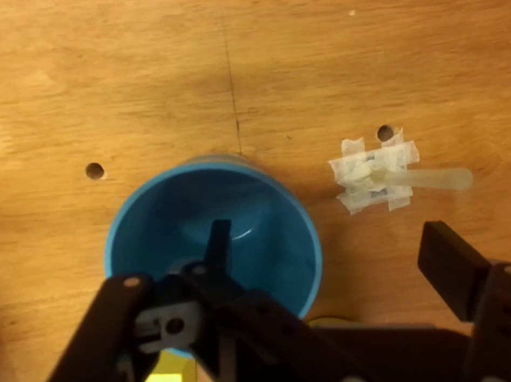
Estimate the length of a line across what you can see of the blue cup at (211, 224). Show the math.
True size ≈ 7.0 cm
Opposite edges: (122, 206), (320, 248)
Size in the image = √((320 − 122)² + (248 − 206)²) = 202 px
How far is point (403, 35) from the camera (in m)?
0.203
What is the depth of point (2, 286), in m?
0.229
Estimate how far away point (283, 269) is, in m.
0.175
